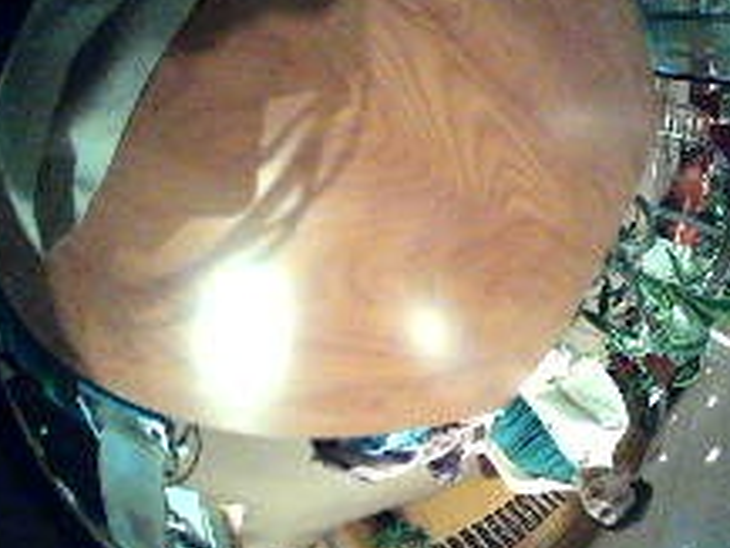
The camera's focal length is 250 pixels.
Query: How far into the scene is the spot at pixel (405, 344), counting from the camera in m?
Result: 0.197
Query: Camera-to-spot at pixel (620, 38) range in m?
Result: 0.098
Query: Which object, the spot at pixel (365, 206) or the spot at pixel (529, 260), has more distance to the camera?
Result: spot at pixel (529, 260)
Query: Estimate the camera's range to the spot at pixel (550, 25). Give it in m.
Result: 0.092
Query: What is the depth value of the spot at pixel (334, 354) in m?
Result: 0.179
